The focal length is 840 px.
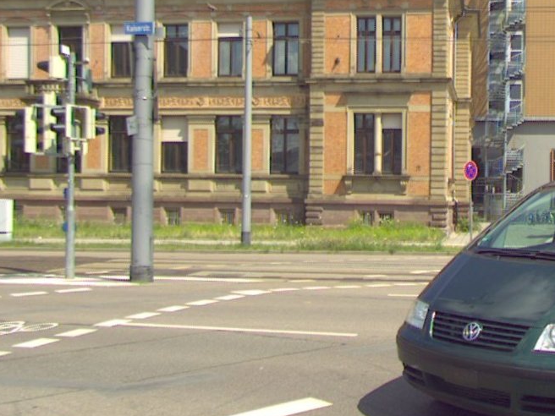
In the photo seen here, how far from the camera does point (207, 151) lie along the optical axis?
3871 cm

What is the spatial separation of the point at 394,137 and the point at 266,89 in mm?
6214

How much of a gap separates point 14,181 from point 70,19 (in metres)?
7.78

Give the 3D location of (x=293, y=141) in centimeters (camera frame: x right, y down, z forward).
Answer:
(93, -336, 4420)

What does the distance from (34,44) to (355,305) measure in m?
33.0

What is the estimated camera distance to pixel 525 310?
505 centimetres

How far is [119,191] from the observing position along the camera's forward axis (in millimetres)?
39748

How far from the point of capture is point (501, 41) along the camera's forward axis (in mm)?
59566

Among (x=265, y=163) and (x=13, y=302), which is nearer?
(x=13, y=302)

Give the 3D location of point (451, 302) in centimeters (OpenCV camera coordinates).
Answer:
(117, 61, 554)

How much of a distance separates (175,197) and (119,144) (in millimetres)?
3717

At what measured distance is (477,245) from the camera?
247 inches

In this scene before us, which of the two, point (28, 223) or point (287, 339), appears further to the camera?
point (28, 223)

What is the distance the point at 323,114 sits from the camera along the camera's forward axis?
36.5 meters

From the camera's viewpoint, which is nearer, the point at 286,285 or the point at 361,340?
the point at 361,340

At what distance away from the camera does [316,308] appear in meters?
11.3

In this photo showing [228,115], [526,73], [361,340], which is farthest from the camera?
[526,73]

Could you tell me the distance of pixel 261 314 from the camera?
10.7 metres

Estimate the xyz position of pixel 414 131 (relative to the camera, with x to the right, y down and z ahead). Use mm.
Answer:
(5925, -3144, 35564)

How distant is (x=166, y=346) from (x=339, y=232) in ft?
78.8

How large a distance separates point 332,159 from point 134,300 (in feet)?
81.1

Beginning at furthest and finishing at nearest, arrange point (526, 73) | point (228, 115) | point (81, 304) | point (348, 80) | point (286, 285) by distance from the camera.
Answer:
point (526, 73) > point (228, 115) > point (348, 80) > point (286, 285) > point (81, 304)

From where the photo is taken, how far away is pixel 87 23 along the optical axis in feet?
132
